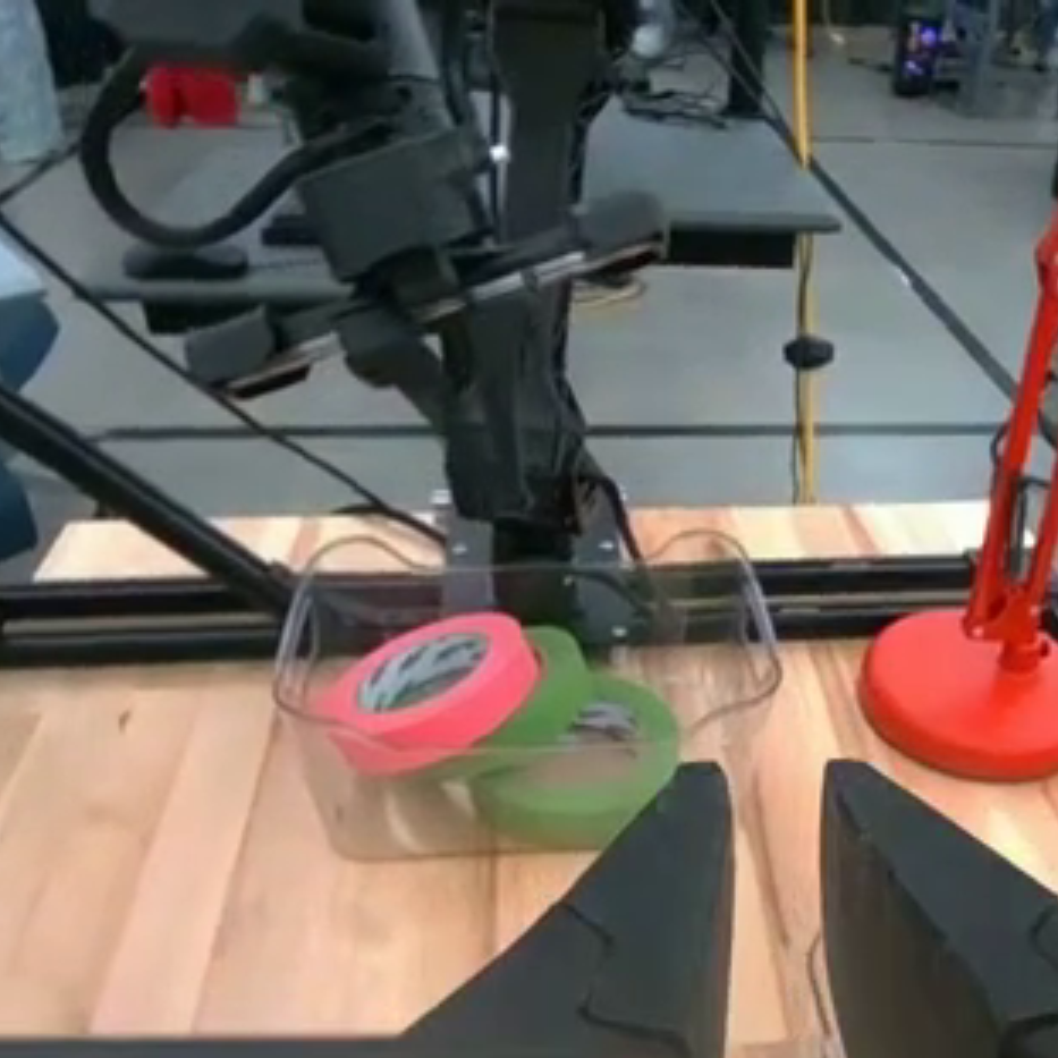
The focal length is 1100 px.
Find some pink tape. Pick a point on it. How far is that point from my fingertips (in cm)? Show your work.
Where the fingertips would meet: at (781, 806), depth ≈ 10.9 cm
Pink tape: at (423, 699), depth ≈ 58.9 cm
Ahead = object depth - fingertip depth = 58.9 - 10.9 = 48.0 cm
Right of the fingertips ≈ -14.5 cm
Down from the fingertips ≈ 2.4 cm
Total distance = √(ahead² + right² + down²) = √(48.0² + (-14.5)² + 2.4²) = 50.2 cm
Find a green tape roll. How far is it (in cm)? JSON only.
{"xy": [566, 801], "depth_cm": 58.1}
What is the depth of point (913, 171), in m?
5.605
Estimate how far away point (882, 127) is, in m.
6.282
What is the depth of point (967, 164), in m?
5.749
